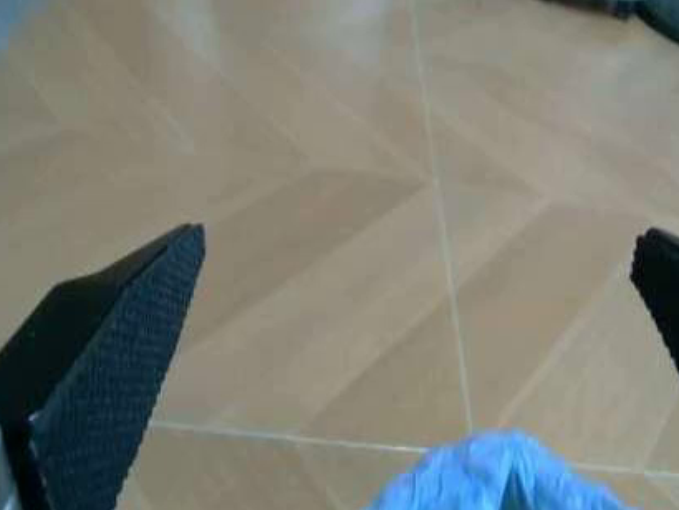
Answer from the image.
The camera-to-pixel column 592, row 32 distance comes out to 1.40 m.
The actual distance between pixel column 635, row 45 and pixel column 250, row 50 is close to 1.02 m.
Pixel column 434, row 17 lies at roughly 1.33 m from the camera.
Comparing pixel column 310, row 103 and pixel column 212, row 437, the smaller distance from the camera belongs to pixel column 212, row 437.
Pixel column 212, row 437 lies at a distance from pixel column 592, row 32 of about 1.30 m.
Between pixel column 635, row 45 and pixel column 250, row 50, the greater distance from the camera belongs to pixel column 635, row 45.
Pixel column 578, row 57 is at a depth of 1.28 m.
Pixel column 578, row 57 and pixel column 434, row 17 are 0.37 m apart.
